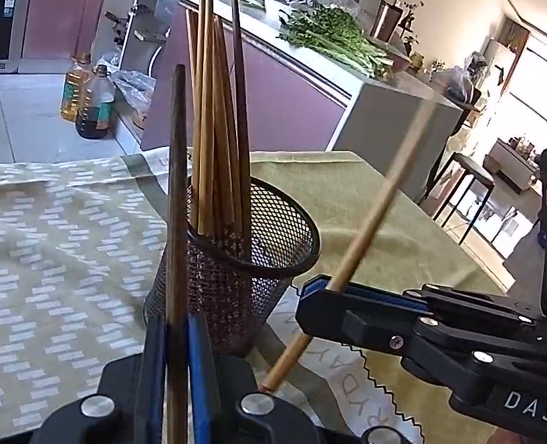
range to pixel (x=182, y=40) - 51.6in
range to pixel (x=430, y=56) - 205.9in
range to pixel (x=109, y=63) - 70.6in
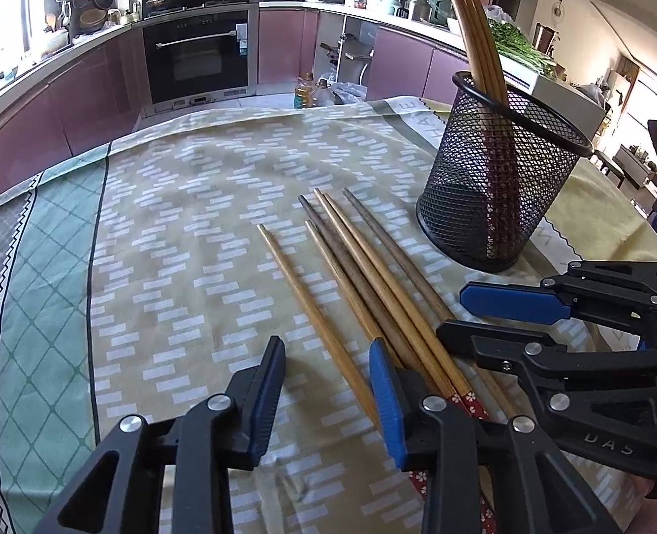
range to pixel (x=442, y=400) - 2.9in
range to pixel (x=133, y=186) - 7.3in
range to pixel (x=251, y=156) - 8.3in
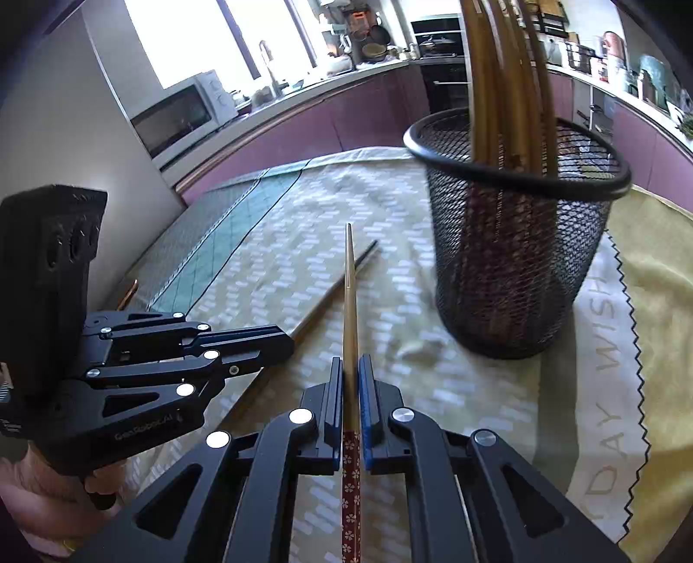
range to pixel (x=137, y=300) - 11.0in
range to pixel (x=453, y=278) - 4.2in
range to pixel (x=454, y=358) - 4.8in
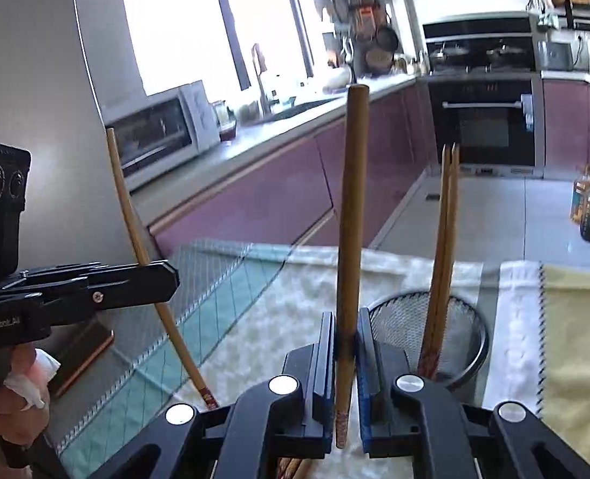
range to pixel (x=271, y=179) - 40.8in
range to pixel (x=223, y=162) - 34.4in
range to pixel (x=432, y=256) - 62.2in
